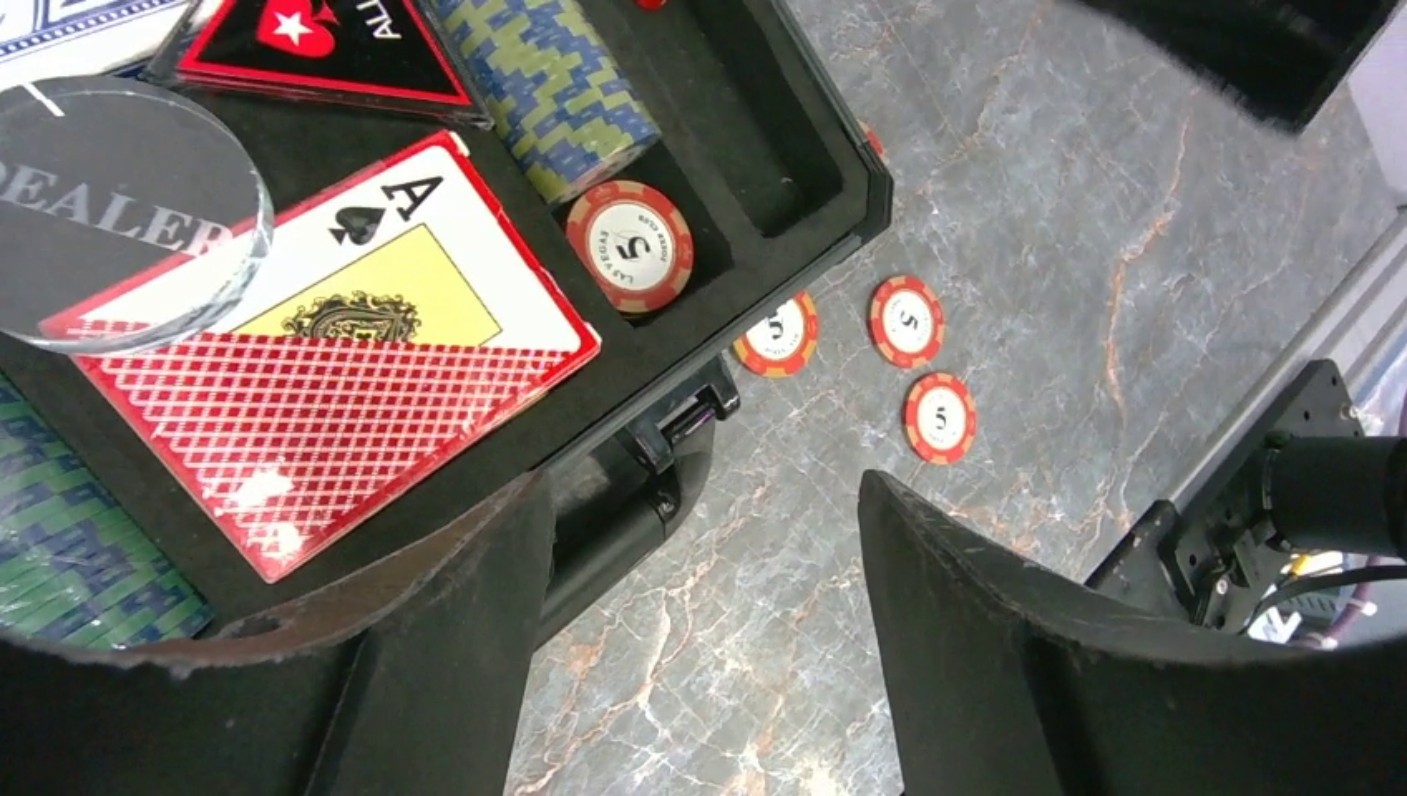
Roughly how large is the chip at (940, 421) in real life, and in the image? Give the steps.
Actual size: about 3.9 cm
Opposite edges: (940, 373), (940, 463)
Size in the image = 463 - 373 = 90 px
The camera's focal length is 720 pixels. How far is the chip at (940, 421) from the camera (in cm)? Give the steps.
Depth = focal length * actual size / size in the image = 720 * 3.9 / 90 = 31.2 cm
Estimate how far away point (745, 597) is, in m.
0.270
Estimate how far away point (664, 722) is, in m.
0.253
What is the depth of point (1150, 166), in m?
0.391
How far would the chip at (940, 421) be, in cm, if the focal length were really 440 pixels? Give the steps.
Depth = focal length * actual size / size in the image = 440 * 3.9 / 90 = 19.1 cm
